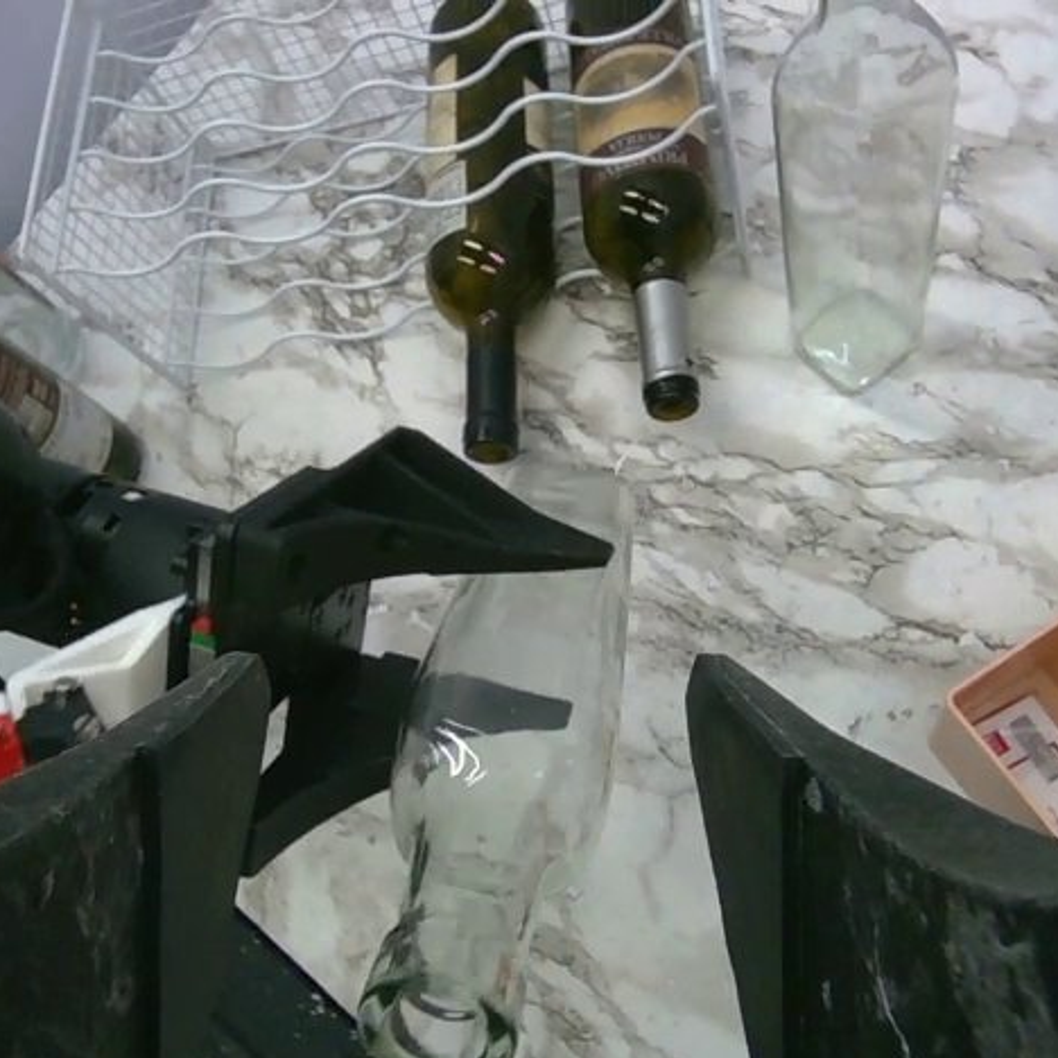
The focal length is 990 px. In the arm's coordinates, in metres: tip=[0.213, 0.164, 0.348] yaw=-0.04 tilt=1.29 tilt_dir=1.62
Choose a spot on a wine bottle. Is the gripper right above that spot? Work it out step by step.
Wine bottle: at (493, 249)
Where the gripper would land: (717, 868)
Offset right in the picture ≈ -0.084 m
Offset up in the picture ≈ 0.311 m
Picture right, in the arm's axes = (cos(yaw), sin(yaw)) = (cos(-0.04), sin(-0.04)) = (0.999, -0.040)
Picture up, in the arm's axes = (-sin(yaw), cos(yaw)) = (0.040, 0.999)
Move = offset right * picture right + offset up * picture up = -0.084 * (0.999, -0.040) + 0.311 * (0.040, 0.999) = (-0.071, 0.314) m
Goal = tip + move = (0.213, 0.164) + (-0.071, 0.314) = (0.142, 0.478) m
Length of the move = sqrt((-0.071)^2 + 0.314^2) = 0.322 m
Lined up (within 0.02 m)? 0.322 >= 0.02, so no
